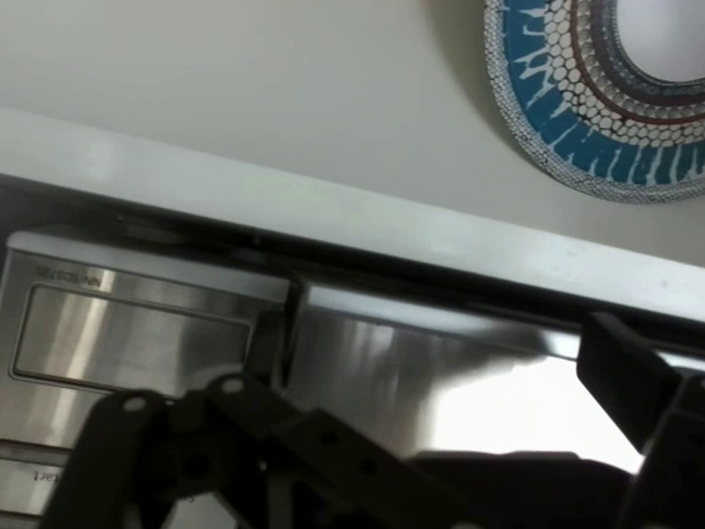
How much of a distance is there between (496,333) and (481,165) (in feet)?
1.34

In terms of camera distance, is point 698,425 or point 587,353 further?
point 587,353

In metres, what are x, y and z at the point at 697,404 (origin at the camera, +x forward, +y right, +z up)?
(0.113, 0.070, -0.028)

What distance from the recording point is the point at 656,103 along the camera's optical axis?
0.54m

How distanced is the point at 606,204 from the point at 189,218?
0.53 meters

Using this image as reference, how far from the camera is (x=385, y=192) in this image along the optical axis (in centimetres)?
54.1

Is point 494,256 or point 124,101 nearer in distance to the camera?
point 494,256

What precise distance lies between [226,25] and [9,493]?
0.46 metres

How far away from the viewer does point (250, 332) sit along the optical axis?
169mm

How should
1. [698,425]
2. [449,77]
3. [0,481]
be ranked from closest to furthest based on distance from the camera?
[698,425]
[0,481]
[449,77]

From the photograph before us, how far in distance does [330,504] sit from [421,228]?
0.328 feet

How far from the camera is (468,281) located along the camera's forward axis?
0.19 meters

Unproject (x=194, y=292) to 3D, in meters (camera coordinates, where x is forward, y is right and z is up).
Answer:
(0.165, -0.049, -0.009)

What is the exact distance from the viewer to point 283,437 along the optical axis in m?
0.09

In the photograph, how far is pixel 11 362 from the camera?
15.5 centimetres

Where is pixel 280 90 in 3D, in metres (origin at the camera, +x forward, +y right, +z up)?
(0.517, -0.069, 0.168)

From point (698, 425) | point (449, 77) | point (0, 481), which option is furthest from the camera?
point (449, 77)

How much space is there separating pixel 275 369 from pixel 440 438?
78 millimetres

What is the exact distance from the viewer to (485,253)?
171 millimetres

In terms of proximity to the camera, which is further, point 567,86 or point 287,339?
point 567,86

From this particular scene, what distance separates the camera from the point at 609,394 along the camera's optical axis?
0.15 meters

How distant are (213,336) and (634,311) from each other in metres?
0.14

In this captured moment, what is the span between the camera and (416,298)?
0.18 meters
